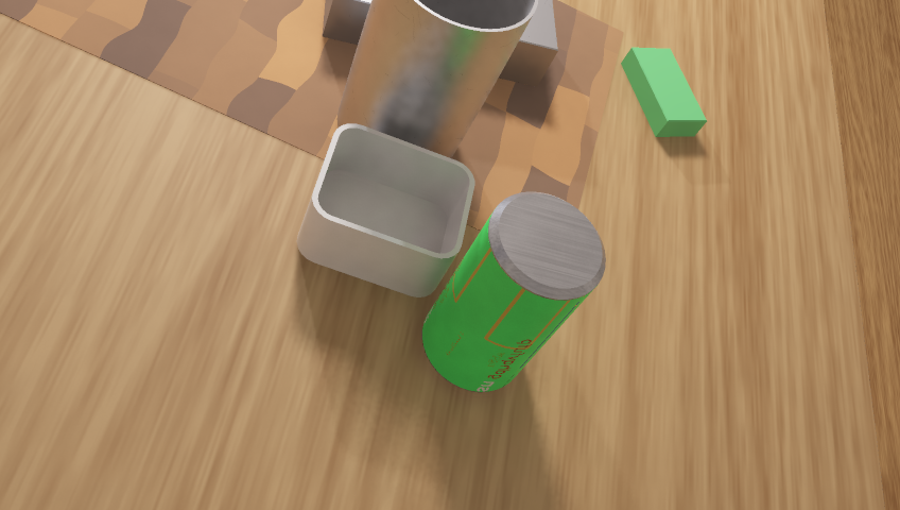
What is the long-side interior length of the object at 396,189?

Approximately 3.4 inches

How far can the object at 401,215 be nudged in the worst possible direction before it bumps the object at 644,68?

Approximately 8.2 inches

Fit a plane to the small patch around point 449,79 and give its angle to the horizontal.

Approximately 89°

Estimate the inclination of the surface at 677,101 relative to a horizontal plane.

Approximately 0°

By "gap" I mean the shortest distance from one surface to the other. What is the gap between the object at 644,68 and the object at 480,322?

Approximately 9.1 inches

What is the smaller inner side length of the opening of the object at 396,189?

Approximately 2.8 inches

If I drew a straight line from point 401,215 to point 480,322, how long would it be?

Approximately 5.2 inches

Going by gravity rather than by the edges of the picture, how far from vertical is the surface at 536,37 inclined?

Approximately 89°

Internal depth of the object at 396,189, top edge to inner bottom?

Approximately 1.7 inches

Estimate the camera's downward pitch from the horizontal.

Approximately 52°

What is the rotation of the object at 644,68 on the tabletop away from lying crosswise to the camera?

Approximately 73°

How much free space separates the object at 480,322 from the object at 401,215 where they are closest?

Approximately 0.3 inches

